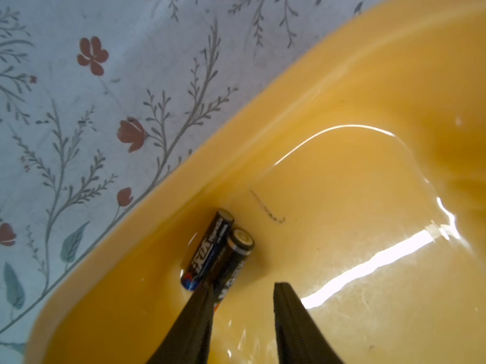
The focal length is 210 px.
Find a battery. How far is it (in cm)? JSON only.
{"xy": [212, 243], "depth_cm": 10.5}
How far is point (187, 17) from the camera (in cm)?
9.2
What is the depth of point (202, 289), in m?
0.089
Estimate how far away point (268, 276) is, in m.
0.113
